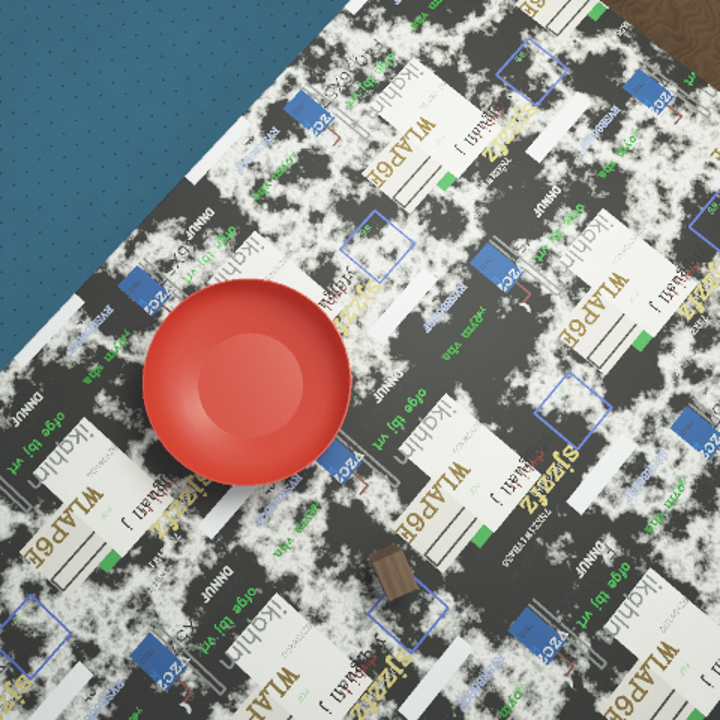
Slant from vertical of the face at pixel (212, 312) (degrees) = 52°
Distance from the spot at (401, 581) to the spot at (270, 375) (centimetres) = 22.1 centimeters
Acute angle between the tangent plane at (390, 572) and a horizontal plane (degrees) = 0°
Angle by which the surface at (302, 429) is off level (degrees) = 29°
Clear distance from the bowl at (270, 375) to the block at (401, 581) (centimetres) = 10.1 centimeters
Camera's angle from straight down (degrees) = 9°
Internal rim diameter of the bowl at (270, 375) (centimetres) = 18.5 centimeters
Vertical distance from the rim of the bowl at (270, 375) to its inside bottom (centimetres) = 4.5 centimeters
